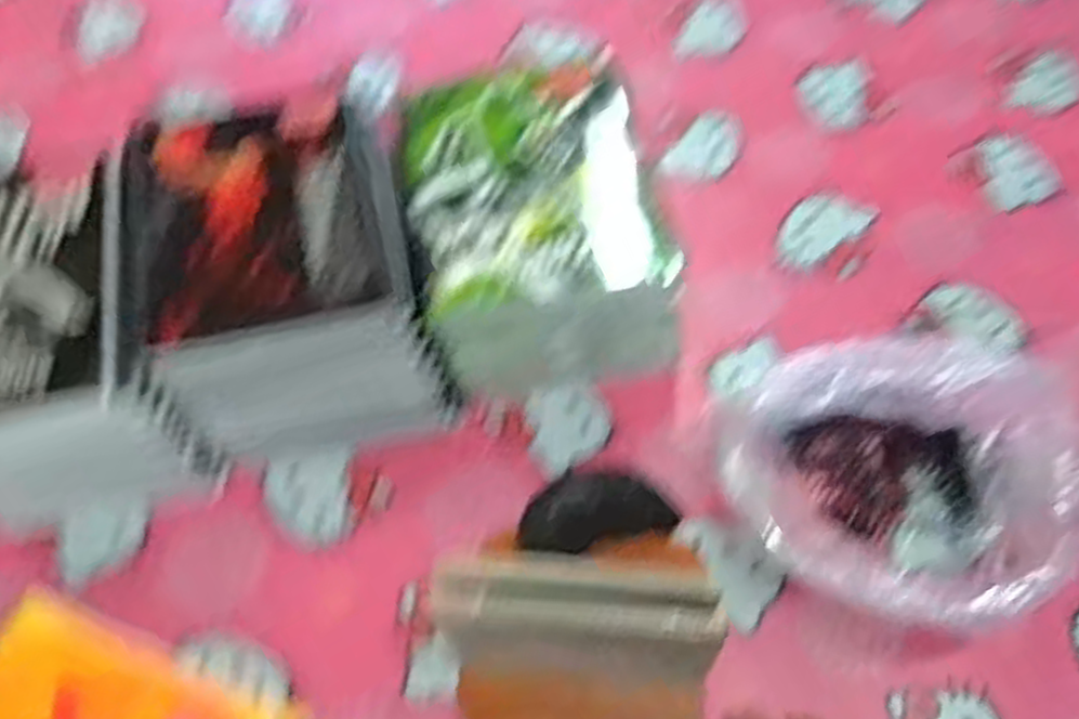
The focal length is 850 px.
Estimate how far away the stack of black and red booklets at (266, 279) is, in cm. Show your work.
Edges: (294, 98), (294, 454)
Physical span ≈ 24.3 cm
Span in pixels = 454 − 98 = 356 px
Depth = focal length × physical span / span in pixels = 850 × 24.3 / 356 = 58.0 cm
